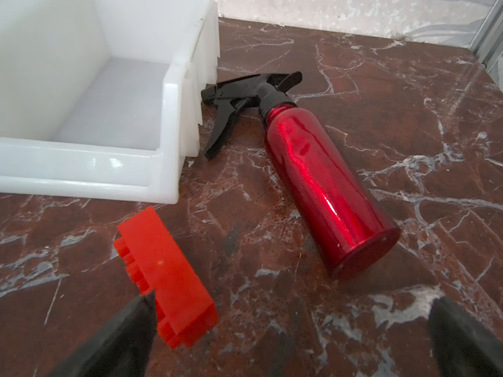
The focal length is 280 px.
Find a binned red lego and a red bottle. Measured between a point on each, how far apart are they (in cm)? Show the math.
Binned red lego: pixel (159, 269), depth ~ 13.9 cm
Red bottle: pixel (355, 233), depth ~ 14.7 cm
Offset in the image plane ~ 10.0 cm
Depth offset = 14.7 - 13.9 = 0.8 cm
Straight-line distance = sqrt(offset in the image plane**2 + depth offset**2) = sqrt(10.0**2 + 0.8**2) = 10.0 cm
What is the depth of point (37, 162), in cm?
15.8
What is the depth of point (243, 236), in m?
0.187
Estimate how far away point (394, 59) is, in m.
0.361
